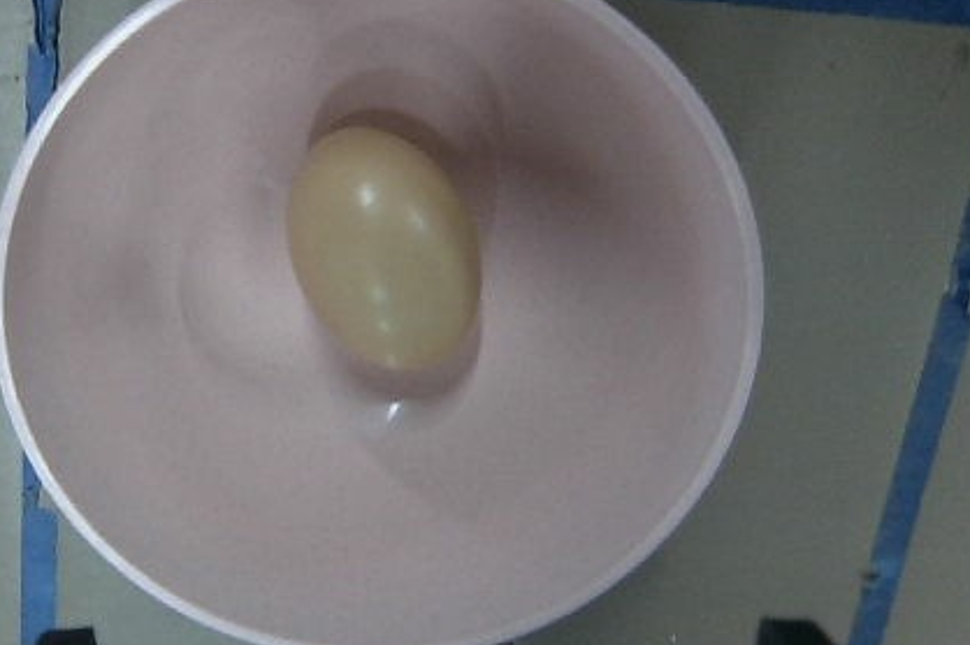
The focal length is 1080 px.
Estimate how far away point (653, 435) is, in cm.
22.2
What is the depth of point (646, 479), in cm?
21.8
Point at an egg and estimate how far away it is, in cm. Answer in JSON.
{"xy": [384, 237], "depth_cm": 23.9}
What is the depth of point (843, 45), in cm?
25.7
